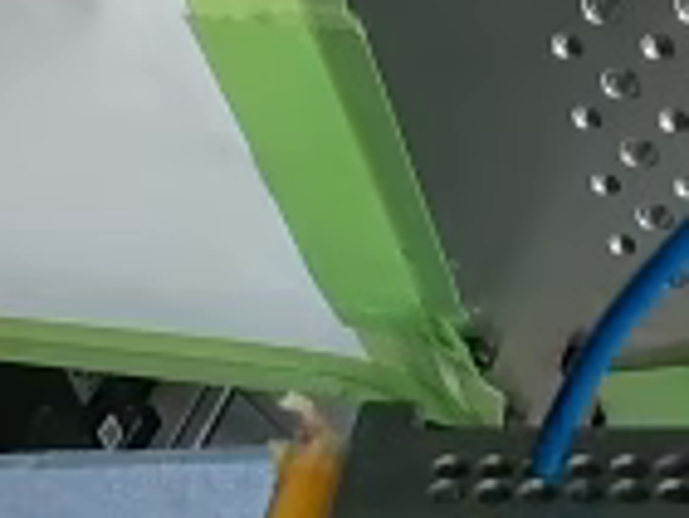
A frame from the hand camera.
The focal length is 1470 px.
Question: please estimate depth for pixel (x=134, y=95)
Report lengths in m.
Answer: 0.380 m from the camera.

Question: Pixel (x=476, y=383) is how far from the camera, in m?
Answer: 0.413 m or so.

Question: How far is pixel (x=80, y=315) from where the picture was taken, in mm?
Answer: About 474 mm from the camera.

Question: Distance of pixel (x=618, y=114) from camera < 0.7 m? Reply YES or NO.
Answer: YES.

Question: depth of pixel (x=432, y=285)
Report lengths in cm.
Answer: Pixel (x=432, y=285) sits about 39.0 cm away.

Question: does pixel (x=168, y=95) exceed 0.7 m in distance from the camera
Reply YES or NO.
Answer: NO.

